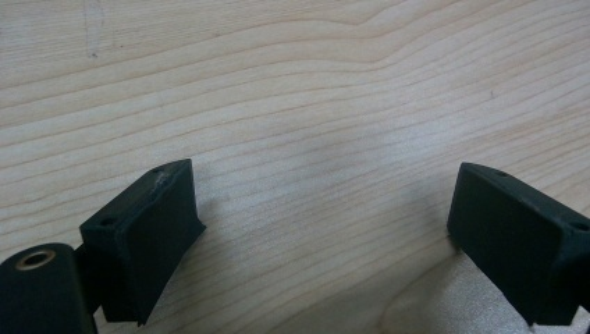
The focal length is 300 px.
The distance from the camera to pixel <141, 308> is 6.5 cm.
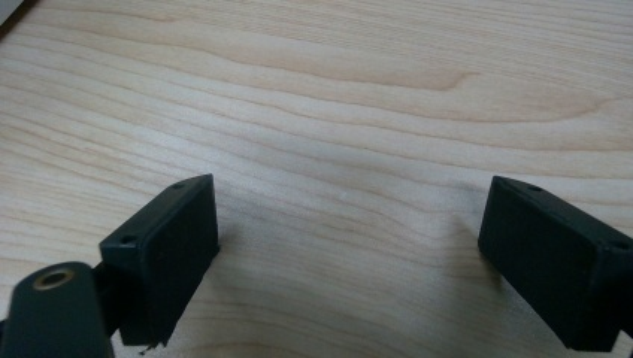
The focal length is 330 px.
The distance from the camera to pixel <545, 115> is 12.3 cm.
